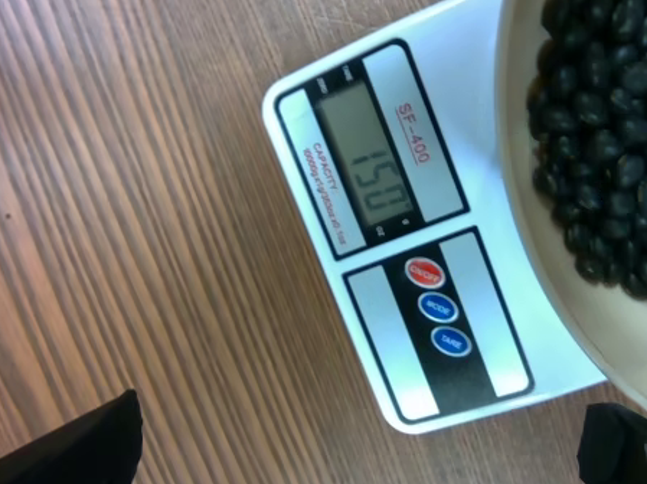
> If the hand keeps moving straight where it points, how far until the fingertips are level with the scale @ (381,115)? (Unit: metres) Tell me briefly.
0.105m ahead.
> vertical distance from gripper axis to the display (end-effector frame)? (Unit: metres) Tell me briefly.
It's 0.037m up.
> What's the forward offset of the display from the fingertips along the tool axis? (Unit: metres) Tell me briefly.
Approximately 0.104m.
> To line the hand up with the scale, how far left or right, and how far up or down? (Unit: metres) Tell me briefly.
Go 0.004m to the right and 0.046m up.
> What's the sideways correction so the jaws line up with the display? (Unit: metres) Tell me briefly.
About 0.004m to the left.
